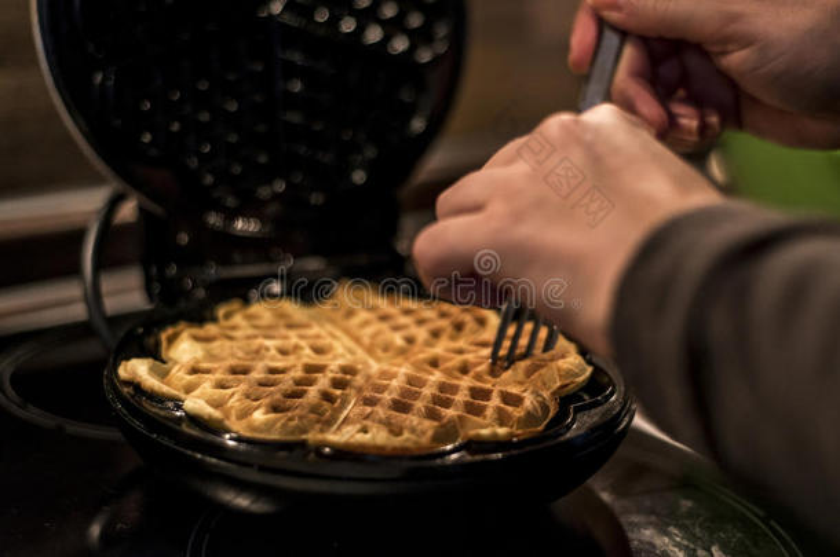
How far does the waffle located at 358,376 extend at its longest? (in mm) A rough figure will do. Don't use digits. One hundred sixty-six millimetres
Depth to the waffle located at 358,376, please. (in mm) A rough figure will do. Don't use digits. Four hundred sixty-two millimetres
